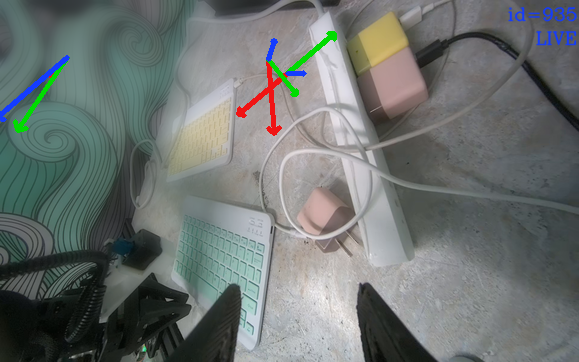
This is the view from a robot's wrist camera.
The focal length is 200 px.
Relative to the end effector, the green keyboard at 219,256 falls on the left.
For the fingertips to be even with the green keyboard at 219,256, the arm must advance 0.163 meters.
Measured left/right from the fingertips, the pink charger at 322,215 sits 0.023 meters to the right.
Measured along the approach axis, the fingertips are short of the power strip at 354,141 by 0.090 meters.
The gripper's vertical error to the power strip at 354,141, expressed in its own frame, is 0.042 meters up.
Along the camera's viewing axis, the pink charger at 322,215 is 0.183 meters out.
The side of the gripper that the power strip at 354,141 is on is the right.
